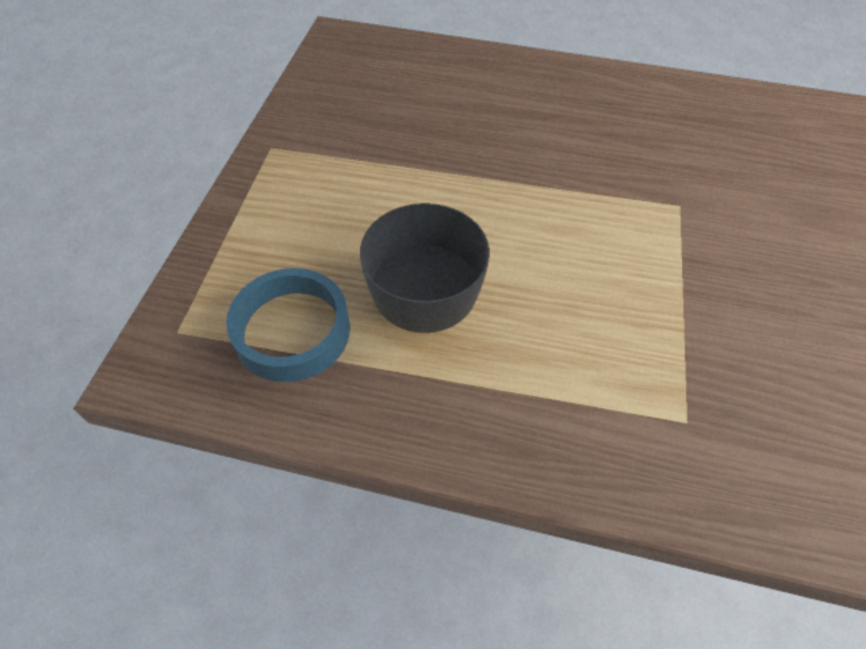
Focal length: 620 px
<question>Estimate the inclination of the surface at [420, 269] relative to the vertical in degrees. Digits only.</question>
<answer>90</answer>
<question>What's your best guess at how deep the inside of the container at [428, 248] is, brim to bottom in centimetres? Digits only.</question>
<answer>4.5</answer>
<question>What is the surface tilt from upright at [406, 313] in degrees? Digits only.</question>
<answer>6</answer>
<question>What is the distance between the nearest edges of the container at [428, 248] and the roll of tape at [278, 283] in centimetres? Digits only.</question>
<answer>2.0</answer>
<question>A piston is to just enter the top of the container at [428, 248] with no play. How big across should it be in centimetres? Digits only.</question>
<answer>9.7</answer>
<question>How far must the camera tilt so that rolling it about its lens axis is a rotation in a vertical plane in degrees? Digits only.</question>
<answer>56</answer>
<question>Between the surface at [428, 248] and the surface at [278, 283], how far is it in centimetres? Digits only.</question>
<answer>13.1</answer>
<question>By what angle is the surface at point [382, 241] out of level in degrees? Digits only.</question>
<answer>83</answer>
